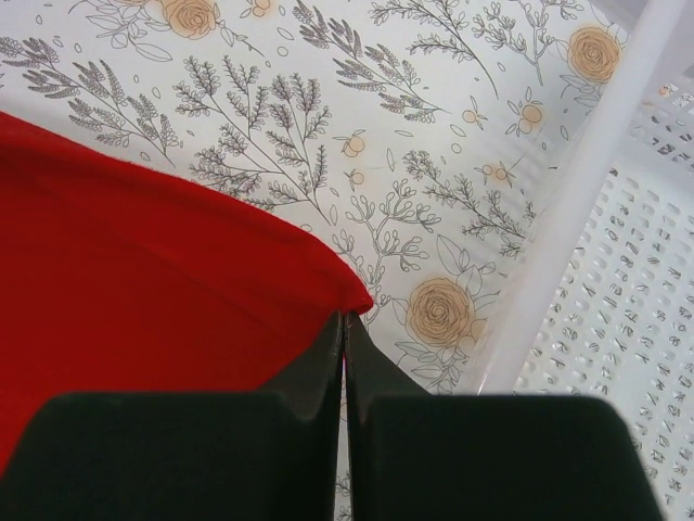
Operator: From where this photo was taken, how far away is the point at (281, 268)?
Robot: 21.8 cm
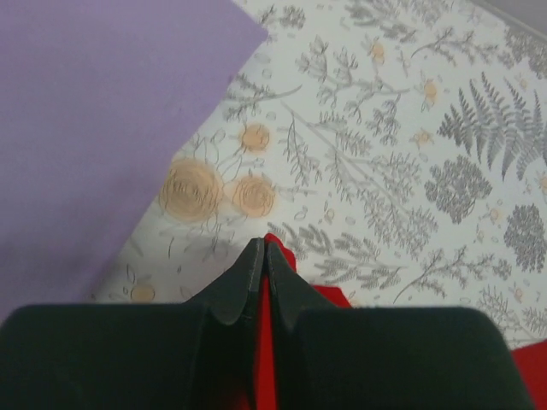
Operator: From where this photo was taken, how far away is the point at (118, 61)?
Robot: 18.0 cm
